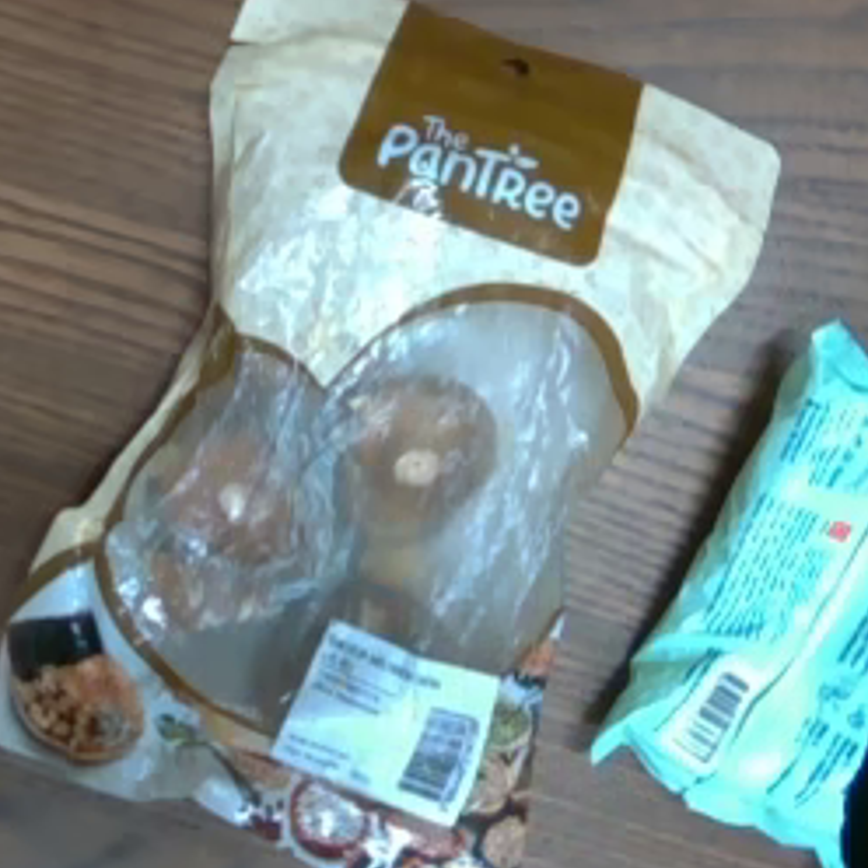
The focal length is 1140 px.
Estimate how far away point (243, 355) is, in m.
0.285
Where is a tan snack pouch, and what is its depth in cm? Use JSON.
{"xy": [488, 211], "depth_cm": 28.6}
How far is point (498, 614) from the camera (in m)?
0.281
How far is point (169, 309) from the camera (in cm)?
31.7
